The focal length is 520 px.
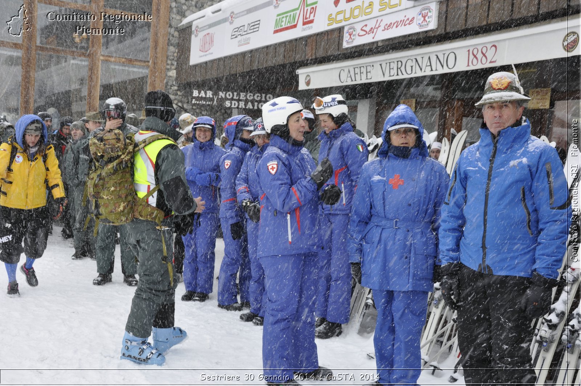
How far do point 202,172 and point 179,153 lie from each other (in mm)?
2099

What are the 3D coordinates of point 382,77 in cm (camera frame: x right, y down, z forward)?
(128, -160, 716)

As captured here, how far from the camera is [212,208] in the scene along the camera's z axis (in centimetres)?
595

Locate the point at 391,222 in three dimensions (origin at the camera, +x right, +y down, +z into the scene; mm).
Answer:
(690, 198, 3508)

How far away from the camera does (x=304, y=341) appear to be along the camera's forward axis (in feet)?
12.2

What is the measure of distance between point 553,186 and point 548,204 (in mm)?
105

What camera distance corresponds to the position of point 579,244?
10.9 ft

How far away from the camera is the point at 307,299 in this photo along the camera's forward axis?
3.64 m

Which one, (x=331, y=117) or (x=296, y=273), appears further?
(x=331, y=117)

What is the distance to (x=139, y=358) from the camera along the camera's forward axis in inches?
150

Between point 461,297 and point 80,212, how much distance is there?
6273mm

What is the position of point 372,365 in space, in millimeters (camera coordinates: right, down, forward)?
(675, 1420, 4254)

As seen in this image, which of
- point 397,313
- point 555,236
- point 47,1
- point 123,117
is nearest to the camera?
point 555,236

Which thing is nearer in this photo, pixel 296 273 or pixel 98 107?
pixel 296 273

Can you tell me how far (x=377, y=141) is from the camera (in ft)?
18.7

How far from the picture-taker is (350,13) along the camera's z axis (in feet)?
24.3

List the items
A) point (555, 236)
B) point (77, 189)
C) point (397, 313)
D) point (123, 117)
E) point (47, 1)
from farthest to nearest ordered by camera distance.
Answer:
point (47, 1)
point (77, 189)
point (123, 117)
point (397, 313)
point (555, 236)

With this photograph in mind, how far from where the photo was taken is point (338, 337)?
192 inches

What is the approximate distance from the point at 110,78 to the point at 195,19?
10.7ft

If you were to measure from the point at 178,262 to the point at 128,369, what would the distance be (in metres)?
2.94

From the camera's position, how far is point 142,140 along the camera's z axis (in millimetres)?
3822

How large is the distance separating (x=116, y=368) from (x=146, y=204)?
1.22 meters
